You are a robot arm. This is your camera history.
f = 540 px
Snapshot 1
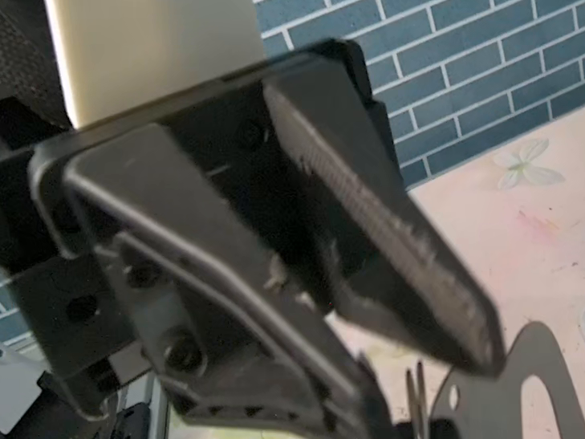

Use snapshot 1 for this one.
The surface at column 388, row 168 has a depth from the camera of 118 millimeters.
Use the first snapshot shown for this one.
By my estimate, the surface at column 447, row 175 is 740 millimeters from the camera.
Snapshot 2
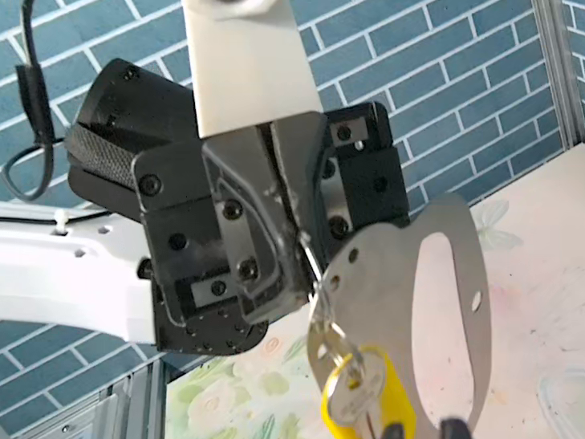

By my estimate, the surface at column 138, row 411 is 824 millimeters from the camera.
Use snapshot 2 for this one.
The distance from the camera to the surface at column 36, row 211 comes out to 359 millimeters.
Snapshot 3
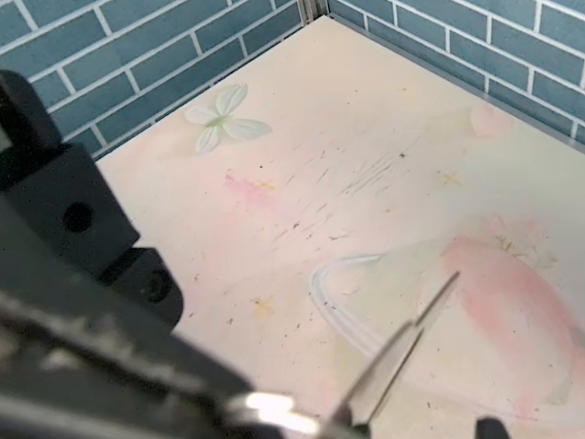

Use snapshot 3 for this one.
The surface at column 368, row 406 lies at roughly 443 millimeters from the camera.
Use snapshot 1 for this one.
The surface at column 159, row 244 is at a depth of 114 millimeters.
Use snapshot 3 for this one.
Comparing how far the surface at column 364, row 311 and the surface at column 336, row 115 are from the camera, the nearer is the surface at column 364, row 311.
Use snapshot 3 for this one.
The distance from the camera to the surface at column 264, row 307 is 519 millimeters.
